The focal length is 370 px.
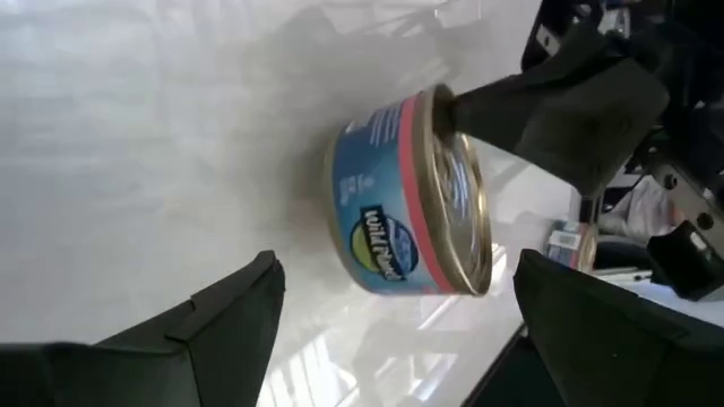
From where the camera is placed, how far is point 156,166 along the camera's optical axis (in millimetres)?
113

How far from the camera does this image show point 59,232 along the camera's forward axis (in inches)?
3.83

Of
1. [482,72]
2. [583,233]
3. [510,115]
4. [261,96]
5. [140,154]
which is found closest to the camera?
[140,154]

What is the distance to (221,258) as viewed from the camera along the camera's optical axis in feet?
0.44

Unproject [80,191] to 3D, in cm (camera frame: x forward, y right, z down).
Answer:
(9.9, -7.8, -0.4)

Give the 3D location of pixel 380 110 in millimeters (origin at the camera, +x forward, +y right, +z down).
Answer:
(144, 6, -38)

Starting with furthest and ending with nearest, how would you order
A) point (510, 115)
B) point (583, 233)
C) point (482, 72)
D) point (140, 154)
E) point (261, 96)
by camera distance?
1. point (583, 233)
2. point (482, 72)
3. point (510, 115)
4. point (261, 96)
5. point (140, 154)

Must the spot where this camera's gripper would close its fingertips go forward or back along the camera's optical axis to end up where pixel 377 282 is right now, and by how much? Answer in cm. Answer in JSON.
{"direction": "forward", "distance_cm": 3.3}

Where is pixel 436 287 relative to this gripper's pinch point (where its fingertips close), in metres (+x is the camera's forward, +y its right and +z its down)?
(0.027, 0.016, 0.011)

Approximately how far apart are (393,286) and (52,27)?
0.13 m

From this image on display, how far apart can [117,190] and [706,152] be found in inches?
8.17

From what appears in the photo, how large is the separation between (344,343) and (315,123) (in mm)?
117

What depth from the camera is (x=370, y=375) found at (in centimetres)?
22.1

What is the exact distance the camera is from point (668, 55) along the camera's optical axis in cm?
14.9

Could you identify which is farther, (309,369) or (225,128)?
(309,369)

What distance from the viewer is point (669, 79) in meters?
0.15

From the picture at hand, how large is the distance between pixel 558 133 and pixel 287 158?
0.12m

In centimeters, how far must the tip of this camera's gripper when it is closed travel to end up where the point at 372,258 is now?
2.8

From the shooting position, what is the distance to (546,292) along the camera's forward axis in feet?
0.29

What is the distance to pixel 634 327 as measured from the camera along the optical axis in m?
0.06

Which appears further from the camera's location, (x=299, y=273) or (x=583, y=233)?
(x=583, y=233)

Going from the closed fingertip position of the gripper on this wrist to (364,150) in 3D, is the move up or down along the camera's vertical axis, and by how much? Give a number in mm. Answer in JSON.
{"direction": "up", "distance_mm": 40}

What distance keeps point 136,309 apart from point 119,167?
4.5cm

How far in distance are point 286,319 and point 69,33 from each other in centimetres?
12.5

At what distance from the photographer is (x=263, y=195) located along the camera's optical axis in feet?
0.47

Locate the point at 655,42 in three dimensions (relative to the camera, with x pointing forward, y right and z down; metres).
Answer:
(0.154, 0.123, -0.070)

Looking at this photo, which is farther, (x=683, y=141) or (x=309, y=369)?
(x=309, y=369)
